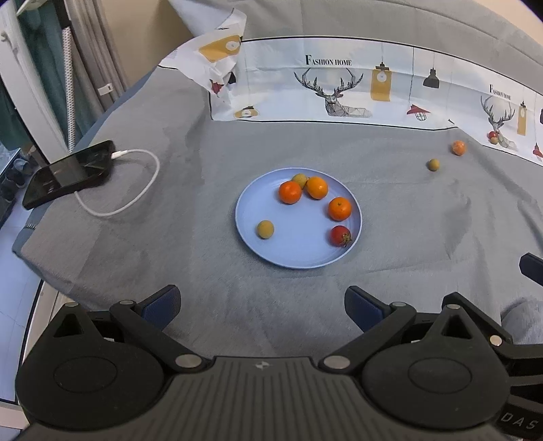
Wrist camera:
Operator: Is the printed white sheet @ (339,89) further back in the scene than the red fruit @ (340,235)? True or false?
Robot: True
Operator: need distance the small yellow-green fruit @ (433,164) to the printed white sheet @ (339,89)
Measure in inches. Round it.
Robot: The distance is about 13 inches.
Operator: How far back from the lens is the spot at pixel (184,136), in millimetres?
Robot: 398 millimetres, roughly.
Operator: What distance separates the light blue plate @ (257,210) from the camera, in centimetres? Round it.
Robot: I'd say 41 centimetres.
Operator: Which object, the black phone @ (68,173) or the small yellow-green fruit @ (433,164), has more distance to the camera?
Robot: The small yellow-green fruit is more distant.
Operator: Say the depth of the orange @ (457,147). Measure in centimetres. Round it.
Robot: Roughly 46 centimetres.
